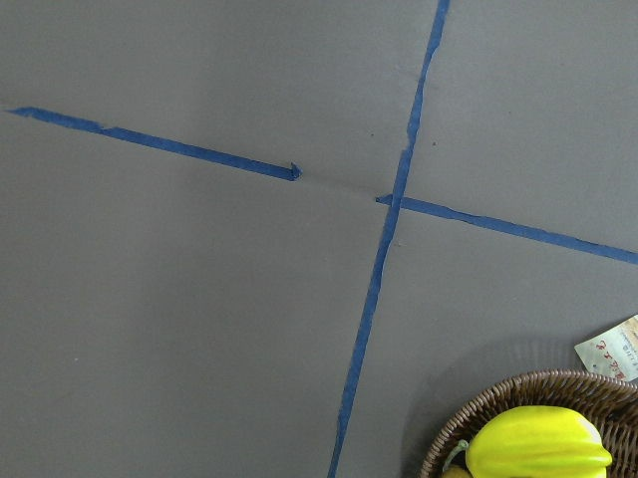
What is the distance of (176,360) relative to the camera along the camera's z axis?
0.393m

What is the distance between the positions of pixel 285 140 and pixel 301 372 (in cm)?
20.2

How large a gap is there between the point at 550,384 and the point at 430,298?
111 millimetres

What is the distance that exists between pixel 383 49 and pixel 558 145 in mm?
177

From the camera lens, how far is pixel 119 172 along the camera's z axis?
0.404 metres

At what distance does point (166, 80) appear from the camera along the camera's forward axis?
410mm

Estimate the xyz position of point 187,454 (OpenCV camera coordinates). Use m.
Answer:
(-0.111, 0.183, 0.387)

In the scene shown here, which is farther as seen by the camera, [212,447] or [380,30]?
[380,30]

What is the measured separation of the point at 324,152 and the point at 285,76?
77 mm

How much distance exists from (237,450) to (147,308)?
0.143 m

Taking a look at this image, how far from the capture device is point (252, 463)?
38.6cm

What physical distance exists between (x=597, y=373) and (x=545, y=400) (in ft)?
0.155

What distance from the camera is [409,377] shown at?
1.284 ft

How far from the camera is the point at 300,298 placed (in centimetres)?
39.7

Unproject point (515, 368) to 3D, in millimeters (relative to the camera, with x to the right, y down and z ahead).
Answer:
(166, 112, 392)

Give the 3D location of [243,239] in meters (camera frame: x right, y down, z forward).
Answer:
(-0.066, 0.002, 0.400)

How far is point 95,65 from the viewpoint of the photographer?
0.410m

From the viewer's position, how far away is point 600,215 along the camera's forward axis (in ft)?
1.317

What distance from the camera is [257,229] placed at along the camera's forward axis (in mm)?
401
